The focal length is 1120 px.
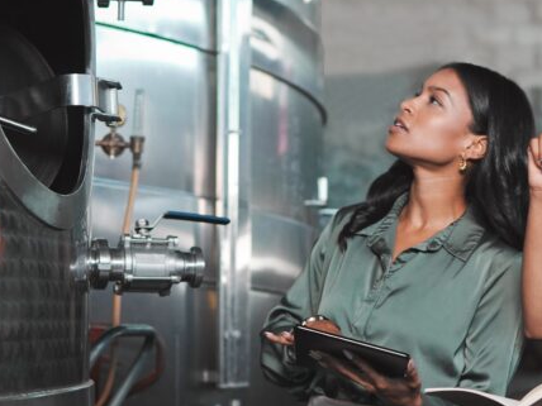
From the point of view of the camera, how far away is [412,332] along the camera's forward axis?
82.3 inches

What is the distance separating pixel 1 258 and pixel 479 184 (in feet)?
3.05

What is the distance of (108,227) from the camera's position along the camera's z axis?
11.8 ft

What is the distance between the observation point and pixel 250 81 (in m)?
4.07

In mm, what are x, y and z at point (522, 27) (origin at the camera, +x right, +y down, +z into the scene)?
(2123, -1482, 9504)

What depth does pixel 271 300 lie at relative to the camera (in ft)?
14.0

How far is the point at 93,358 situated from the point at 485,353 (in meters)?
1.16

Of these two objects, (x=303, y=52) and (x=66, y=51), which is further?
(x=303, y=52)

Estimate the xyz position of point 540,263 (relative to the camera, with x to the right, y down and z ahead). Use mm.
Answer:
(479, 107, 1970)

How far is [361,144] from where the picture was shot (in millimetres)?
9418

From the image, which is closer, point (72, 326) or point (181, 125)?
point (72, 326)

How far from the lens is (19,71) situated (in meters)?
2.33

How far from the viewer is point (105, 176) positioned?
3.61m

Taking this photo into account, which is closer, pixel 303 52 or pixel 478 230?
pixel 478 230

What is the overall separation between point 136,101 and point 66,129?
129 cm

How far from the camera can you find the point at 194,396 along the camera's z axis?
381 centimetres

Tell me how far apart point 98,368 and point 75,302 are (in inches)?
53.3

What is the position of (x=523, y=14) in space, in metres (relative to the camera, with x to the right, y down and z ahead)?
(2.14, -1.59, 9.52)

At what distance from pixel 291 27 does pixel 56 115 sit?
241cm

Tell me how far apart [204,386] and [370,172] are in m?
5.76

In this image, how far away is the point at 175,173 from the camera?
3.79 m

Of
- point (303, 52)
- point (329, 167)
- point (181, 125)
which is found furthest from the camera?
point (329, 167)

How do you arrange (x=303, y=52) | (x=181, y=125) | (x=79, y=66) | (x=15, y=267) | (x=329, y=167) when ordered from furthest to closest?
(x=329, y=167)
(x=303, y=52)
(x=181, y=125)
(x=79, y=66)
(x=15, y=267)
